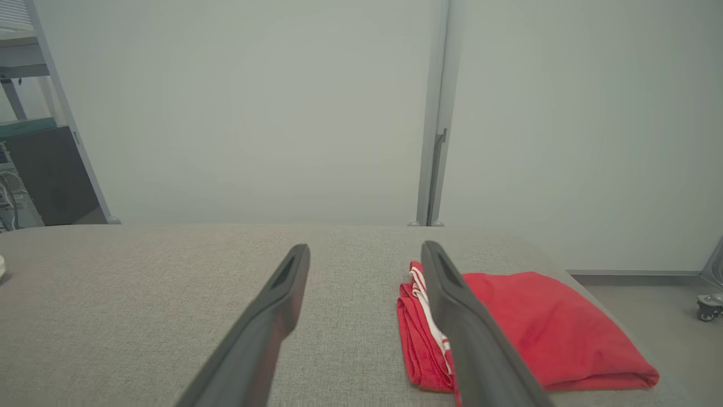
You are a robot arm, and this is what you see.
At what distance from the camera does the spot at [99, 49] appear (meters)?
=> 0.620
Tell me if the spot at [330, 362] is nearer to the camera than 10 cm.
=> no
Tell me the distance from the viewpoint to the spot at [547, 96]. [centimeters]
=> 67.4
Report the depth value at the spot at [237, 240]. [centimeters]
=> 44.3
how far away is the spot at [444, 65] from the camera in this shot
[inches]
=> 26.3
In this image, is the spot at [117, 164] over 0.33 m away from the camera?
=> yes
